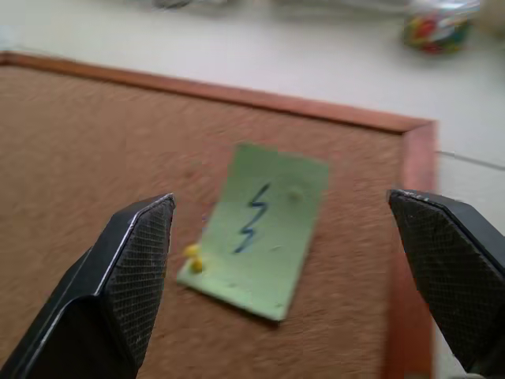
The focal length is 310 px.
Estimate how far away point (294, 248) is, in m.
0.149
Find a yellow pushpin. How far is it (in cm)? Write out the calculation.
Location: (192, 252)
Endpoints: (190, 245), (196, 272)
Size in the image = √((196 - 190)² + (272 - 245)²) = 28 px
Real size ≈ 1.3 cm
Depth = focal length × real size / size in the image = 310 × 1.3 / 28 = 14.4 cm
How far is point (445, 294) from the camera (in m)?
0.072
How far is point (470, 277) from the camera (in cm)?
6.4
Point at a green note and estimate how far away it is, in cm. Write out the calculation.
Location: (256, 234)
Endpoints: (229, 303), (279, 152)
Size in the image = √((279 - 229)² + (303 - 152)²) = 159 px
Real size ≈ 7.5 cm
Depth = focal length × real size / size in the image = 310 × 7.5 / 159 = 14.6 cm
